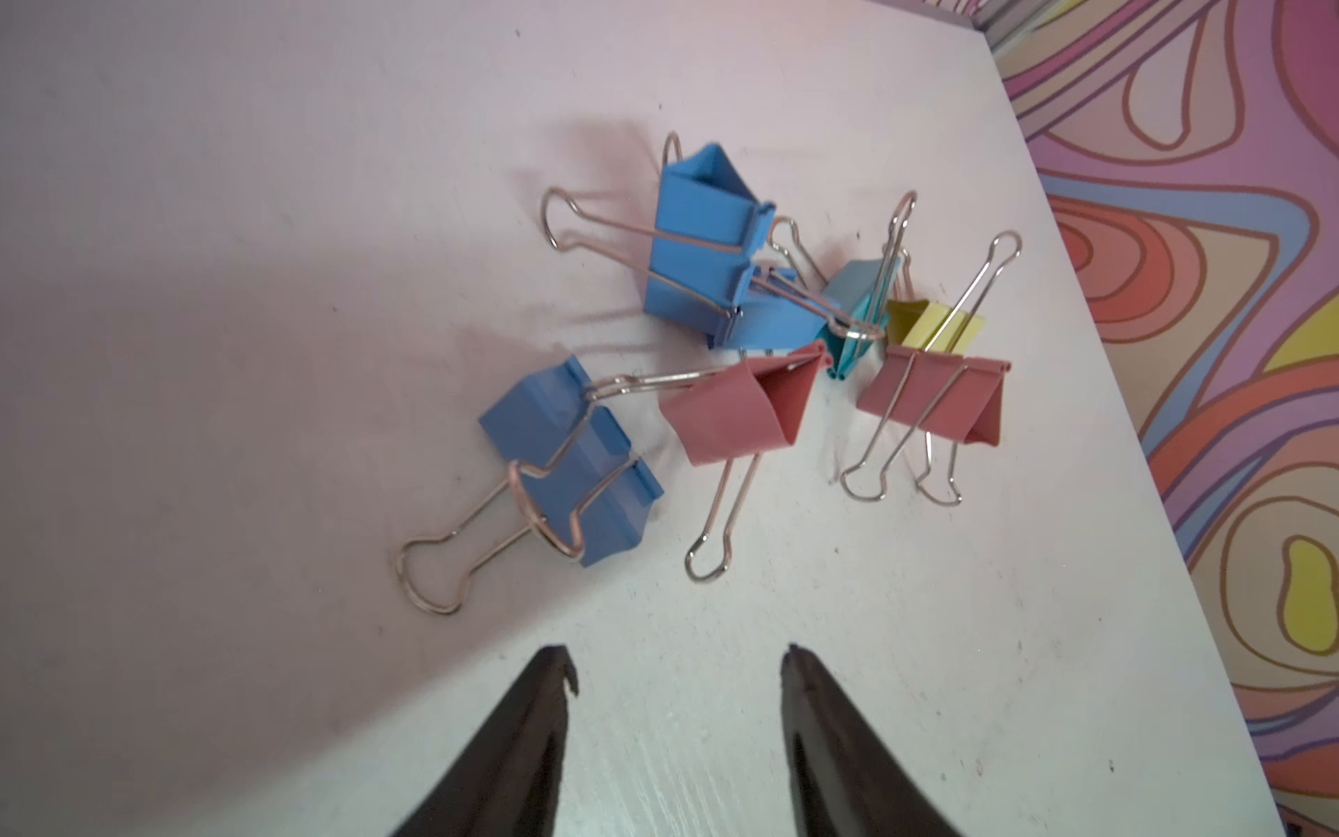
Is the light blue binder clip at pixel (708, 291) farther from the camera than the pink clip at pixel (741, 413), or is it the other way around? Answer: The light blue binder clip is the farther one.
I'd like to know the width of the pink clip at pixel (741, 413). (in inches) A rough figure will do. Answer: roughly 1 inch
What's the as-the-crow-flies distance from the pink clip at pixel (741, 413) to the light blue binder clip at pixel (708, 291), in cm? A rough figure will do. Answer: Straight line: 5 centimeters.
